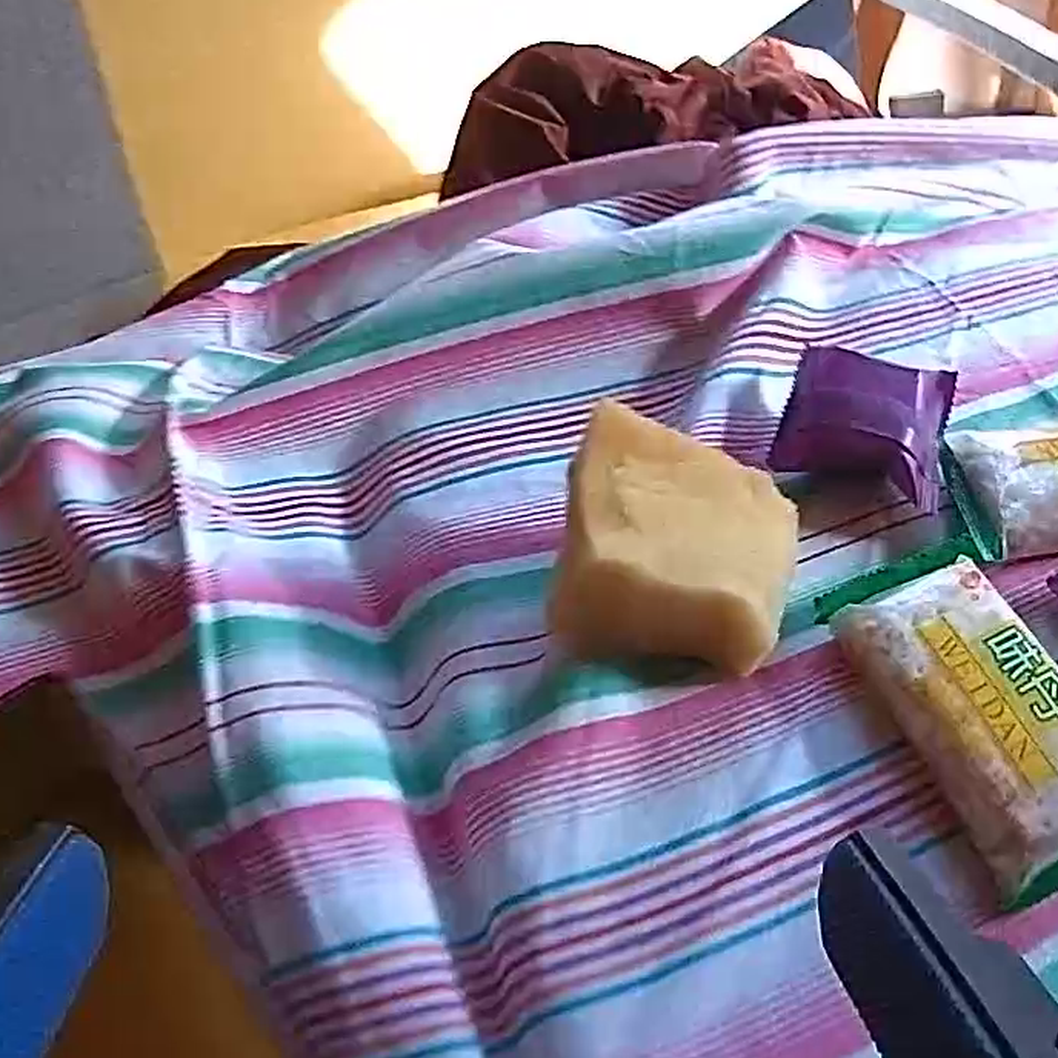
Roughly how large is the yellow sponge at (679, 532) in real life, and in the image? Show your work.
Actual span ~ 6.2 cm
Endpoints: (658, 653), (696, 441)
Span in the image = sqrt((696 - 658)**2 + (653 - 441)**2) = 215 px
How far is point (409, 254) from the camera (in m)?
0.446
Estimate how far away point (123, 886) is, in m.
0.246
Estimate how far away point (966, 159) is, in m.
0.440
